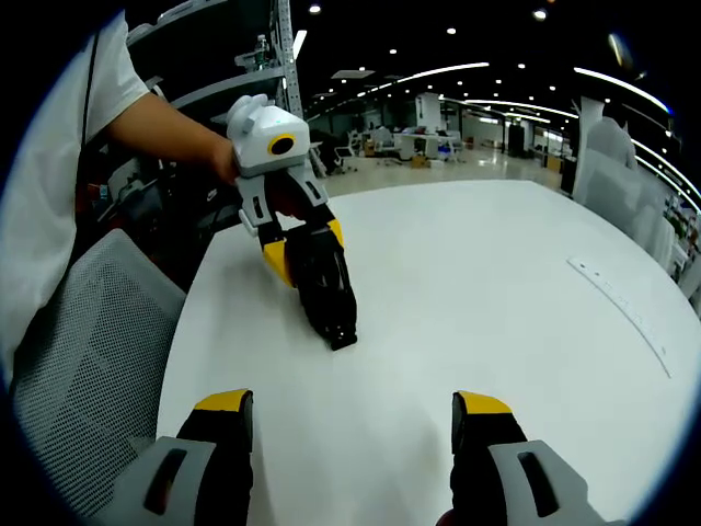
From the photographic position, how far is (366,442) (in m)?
0.132

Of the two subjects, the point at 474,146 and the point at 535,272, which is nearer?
the point at 535,272

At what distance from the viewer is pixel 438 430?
13.1 cm

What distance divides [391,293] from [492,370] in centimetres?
14.0

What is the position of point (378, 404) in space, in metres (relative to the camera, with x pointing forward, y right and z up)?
(0.156, 0.019, -0.096)

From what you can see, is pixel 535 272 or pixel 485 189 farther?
pixel 485 189

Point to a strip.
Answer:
[618, 298]

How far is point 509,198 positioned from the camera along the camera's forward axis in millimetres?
506

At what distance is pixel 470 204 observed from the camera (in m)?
0.479

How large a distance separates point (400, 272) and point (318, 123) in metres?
5.955

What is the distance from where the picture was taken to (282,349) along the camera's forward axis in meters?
0.211

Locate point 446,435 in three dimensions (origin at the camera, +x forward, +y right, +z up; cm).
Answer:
(12.6, 6.5, -11.1)

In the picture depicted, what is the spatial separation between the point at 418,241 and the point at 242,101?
1.022 ft

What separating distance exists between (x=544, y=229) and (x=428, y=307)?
14.39 inches

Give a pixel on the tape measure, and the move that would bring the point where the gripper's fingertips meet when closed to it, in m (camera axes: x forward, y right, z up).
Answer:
(325, 289), offset (0.077, -0.028, 0.051)

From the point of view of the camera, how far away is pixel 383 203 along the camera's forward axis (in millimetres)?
514

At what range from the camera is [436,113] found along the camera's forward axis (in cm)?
435.1

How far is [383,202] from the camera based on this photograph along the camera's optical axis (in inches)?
20.68

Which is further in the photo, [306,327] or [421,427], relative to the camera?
[306,327]
